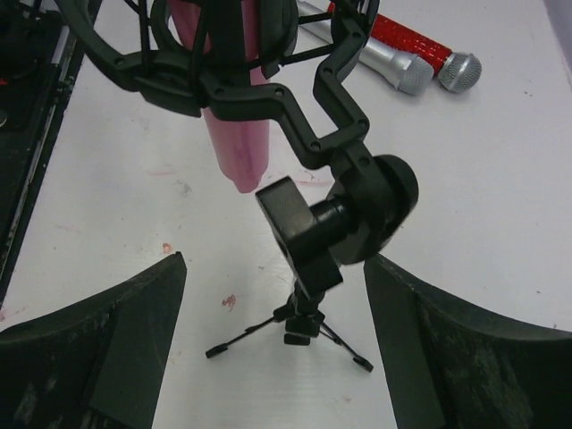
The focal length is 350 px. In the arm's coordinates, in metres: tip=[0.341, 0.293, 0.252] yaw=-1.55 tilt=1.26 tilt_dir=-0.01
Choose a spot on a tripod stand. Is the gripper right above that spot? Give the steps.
Tripod stand: pixel (305, 323)
Spot straight below the gripper: (274, 262)
Offset right in the picture ~ 0.024 m
Offset up in the picture ~ -0.017 m
Picture right, in the arm's axes = (cos(yaw), sin(yaw)) = (cos(-1.55), sin(-1.55)) = (0.021, -1.000)
Picture up, in the arm's axes = (-sin(yaw), cos(yaw)) = (1.000, 0.021)
Move = offset right * picture right + offset up * picture up = 0.024 * (0.021, -1.000) + (-0.017) * (1.000, 0.021) = (-0.016, -0.024) m
New position = tip + move = (0.341, 0.293) + (-0.016, -0.024) = (0.325, 0.269) m
Length of the move = sqrt((-0.016)**2 + (-0.024)**2) = 0.029 m
Lined up (within 0.02 m)? 0.029 >= 0.02, so no
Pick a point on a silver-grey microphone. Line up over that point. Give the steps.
Silver-grey microphone: pixel (406, 71)
Spot straight below the gripper: (274, 262)
Offset right in the picture ~ 0.176 m
Offset up in the picture ~ 0.305 m
Picture right, in the arm's axes = (cos(yaw), sin(yaw)) = (cos(-1.55), sin(-1.55)) = (0.021, -1.000)
Picture up, in the arm's axes = (-sin(yaw), cos(yaw)) = (1.000, 0.021)
Move = offset right * picture right + offset up * picture up = 0.176 * (0.021, -1.000) + 0.305 * (1.000, 0.021) = (0.309, -0.170) m
New position = tip + move = (0.341, 0.293) + (0.309, -0.170) = (0.650, 0.123) m
Length of the move = sqrt(0.309**2 + (-0.170)**2) = 0.353 m
Lined up before the move (within 0.02 m)? 0.353 >= 0.02, so no
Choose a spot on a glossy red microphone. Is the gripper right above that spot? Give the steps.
Glossy red microphone: pixel (458, 69)
Spot straight below the gripper: (274, 262)
Offset right in the picture ~ 0.246 m
Offset up in the picture ~ 0.310 m
Picture right, in the arm's axes = (cos(yaw), sin(yaw)) = (cos(-1.55), sin(-1.55)) = (0.021, -1.000)
Picture up, in the arm's axes = (-sin(yaw), cos(yaw)) = (1.000, 0.021)
Move = offset right * picture right + offset up * picture up = 0.246 * (0.021, -1.000) + 0.310 * (1.000, 0.021) = (0.315, -0.239) m
New position = tip + move = (0.341, 0.293) + (0.315, -0.239) = (0.656, 0.054) m
Length of the move = sqrt(0.315**2 + (-0.239)**2) = 0.395 m
Lined up (within 0.02 m)? 0.395 >= 0.02, so no
